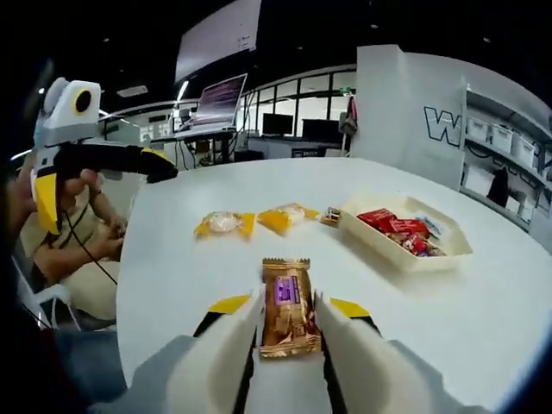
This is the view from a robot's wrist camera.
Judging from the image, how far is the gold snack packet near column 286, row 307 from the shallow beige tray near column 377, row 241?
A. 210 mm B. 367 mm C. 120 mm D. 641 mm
C.
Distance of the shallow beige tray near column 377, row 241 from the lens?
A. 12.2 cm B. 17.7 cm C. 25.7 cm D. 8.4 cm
B.
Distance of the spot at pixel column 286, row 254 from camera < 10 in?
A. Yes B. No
A.
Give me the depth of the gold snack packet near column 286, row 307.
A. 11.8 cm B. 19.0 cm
A.
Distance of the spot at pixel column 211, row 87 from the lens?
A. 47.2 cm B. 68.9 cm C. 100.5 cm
B.
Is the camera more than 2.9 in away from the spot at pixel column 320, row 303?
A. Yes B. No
A.
